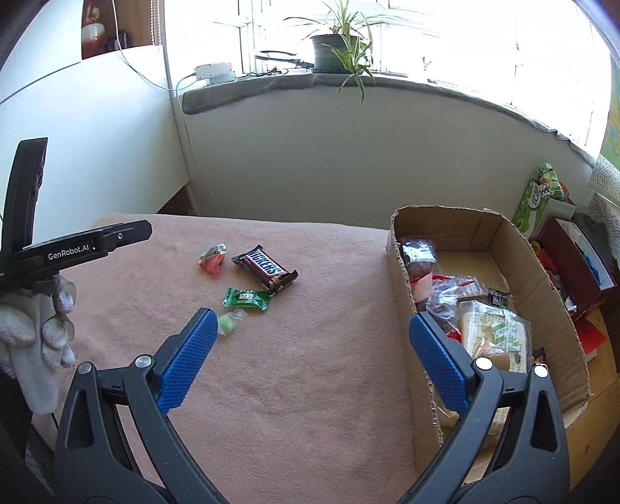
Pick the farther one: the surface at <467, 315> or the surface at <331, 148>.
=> the surface at <331, 148>
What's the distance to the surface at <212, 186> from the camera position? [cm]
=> around 75.5 cm
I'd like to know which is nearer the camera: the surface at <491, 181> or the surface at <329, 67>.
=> the surface at <329, 67>
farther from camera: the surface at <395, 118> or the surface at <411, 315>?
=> the surface at <395, 118>
